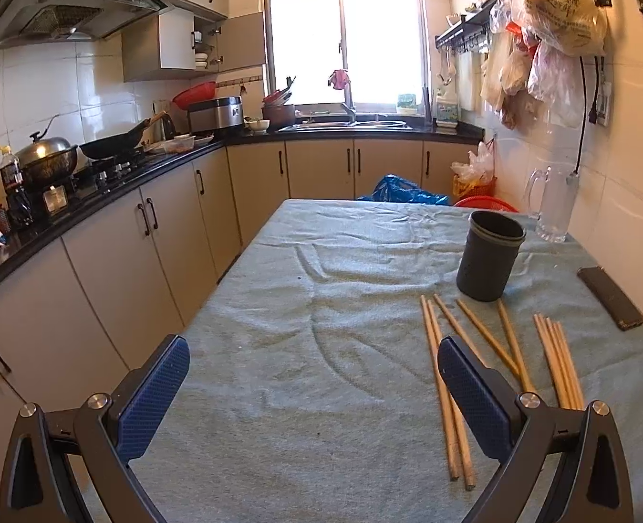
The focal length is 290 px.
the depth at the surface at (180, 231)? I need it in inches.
47.0 in
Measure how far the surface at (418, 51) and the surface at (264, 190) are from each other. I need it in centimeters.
147.5 cm
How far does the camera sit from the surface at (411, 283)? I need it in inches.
15.8 in
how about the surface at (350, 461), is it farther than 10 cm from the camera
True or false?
true
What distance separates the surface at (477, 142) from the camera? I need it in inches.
51.8 in
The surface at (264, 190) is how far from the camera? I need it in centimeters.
165.2 cm
